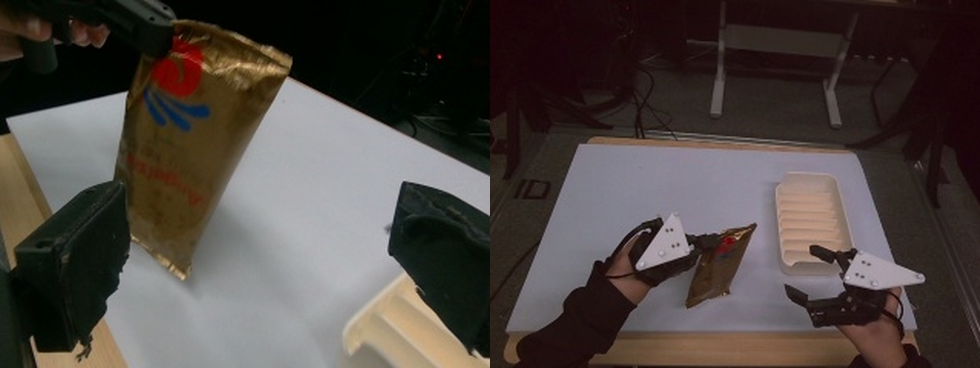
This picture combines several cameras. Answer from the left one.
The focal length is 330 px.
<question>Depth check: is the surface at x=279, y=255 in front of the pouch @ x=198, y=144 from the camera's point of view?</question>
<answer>no</answer>
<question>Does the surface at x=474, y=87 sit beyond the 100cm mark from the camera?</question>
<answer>yes</answer>
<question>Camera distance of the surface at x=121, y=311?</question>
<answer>27.6cm</answer>
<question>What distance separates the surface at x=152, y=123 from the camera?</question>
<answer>20.6cm</answer>
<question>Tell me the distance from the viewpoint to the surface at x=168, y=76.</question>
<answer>18.7cm</answer>
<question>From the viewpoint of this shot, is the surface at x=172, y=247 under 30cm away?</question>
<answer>yes</answer>
